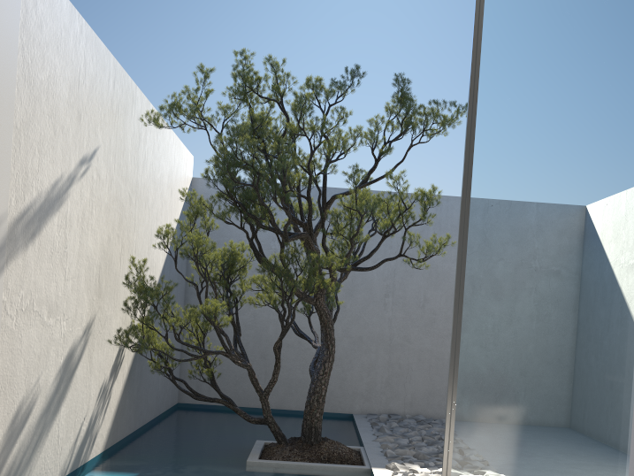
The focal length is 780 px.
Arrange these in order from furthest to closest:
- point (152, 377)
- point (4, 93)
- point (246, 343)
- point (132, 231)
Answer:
1. point (246, 343)
2. point (152, 377)
3. point (132, 231)
4. point (4, 93)

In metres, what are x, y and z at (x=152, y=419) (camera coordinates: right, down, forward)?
(-1.70, 1.87, 7.97)

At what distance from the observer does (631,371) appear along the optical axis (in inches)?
145

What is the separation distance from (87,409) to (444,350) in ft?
16.5

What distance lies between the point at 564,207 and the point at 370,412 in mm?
6137

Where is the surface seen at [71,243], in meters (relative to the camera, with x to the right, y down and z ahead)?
(-1.60, 0.04, 5.16)

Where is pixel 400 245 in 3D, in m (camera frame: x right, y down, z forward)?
(1.02, 0.10, 9.63)

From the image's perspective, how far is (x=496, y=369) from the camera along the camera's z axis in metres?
3.69

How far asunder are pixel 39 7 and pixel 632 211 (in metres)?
3.31

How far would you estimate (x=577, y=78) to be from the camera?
3.82 m

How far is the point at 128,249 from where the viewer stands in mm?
6688

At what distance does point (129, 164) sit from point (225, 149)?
1.10m

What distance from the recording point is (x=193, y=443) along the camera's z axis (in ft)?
22.9

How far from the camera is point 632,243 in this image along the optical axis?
12.3 ft

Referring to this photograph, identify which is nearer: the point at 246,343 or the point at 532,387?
the point at 532,387

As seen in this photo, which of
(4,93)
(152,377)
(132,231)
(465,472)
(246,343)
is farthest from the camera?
(246,343)

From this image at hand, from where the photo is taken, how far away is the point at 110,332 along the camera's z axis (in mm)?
6218

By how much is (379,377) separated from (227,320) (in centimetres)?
396

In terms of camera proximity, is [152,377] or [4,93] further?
[152,377]

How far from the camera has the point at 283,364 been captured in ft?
31.1

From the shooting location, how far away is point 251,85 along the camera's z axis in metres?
6.10

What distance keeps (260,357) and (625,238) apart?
6.32 metres

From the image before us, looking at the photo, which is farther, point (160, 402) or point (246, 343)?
point (246, 343)
